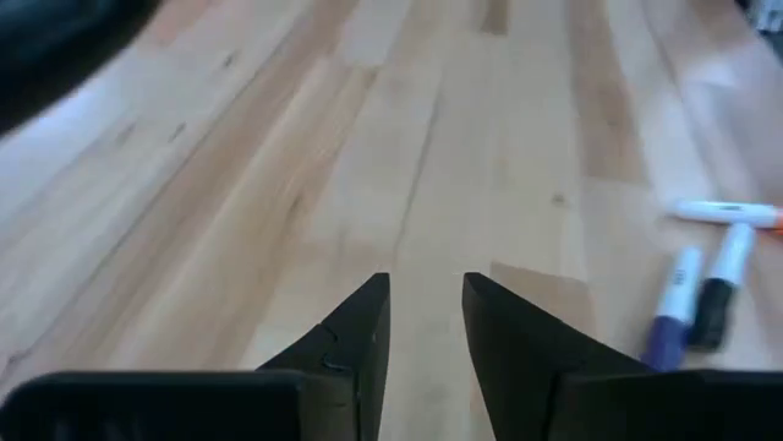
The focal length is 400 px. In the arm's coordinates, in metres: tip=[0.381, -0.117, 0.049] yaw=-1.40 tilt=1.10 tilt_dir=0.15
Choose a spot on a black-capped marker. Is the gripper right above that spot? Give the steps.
Black-capped marker: pixel (722, 283)
Spot straight below the gripper: (415, 373)
Gap right in the picture ≈ 0.136 m
Gap up in the picture ≈ 0.039 m
Picture right, in the arm's axes = (cos(yaw), sin(yaw)) = (cos(-1.40), sin(-1.40)) = (0.170, -0.985)
Picture up, in the arm's axes = (-sin(yaw), cos(yaw)) = (0.985, 0.170)
Move = gap right × picture right + gap up × picture up = 0.136 × (0.170, -0.985) + 0.039 × (0.985, 0.170) = (0.062, -0.127) m
Goal = tip + move = (0.381, -0.117) + (0.062, -0.127) = (0.443, -0.244) m
Length of the move = √(0.062² + (-0.127)²) = 0.141 m
Lined up (within 0.02 m)? 0.141 ≥ 0.02, so no
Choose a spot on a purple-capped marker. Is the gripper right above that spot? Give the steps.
Purple-capped marker: pixel (675, 314)
Spot straight below the gripper: (415, 373)
Gap right in the picture ≈ 0.106 m
Gap up in the picture ≈ 0.022 m
Picture right, in the arm's axes = (cos(yaw), sin(yaw)) = (cos(-1.40), sin(-1.40)) = (0.170, -0.985)
Picture up, in the arm's axes = (-sin(yaw), cos(yaw)) = (0.985, 0.170)
Move = gap right × picture right + gap up × picture up = 0.106 × (0.170, -0.985) + 0.022 × (0.985, 0.170) = (0.040, -0.101) m
Goal = tip + move = (0.381, -0.117) + (0.040, -0.101) = (0.421, -0.218) m
Length of the move = √(0.040² + (-0.101)²) = 0.109 m
Lined up (within 0.02 m)? 0.109 ≥ 0.02, so no
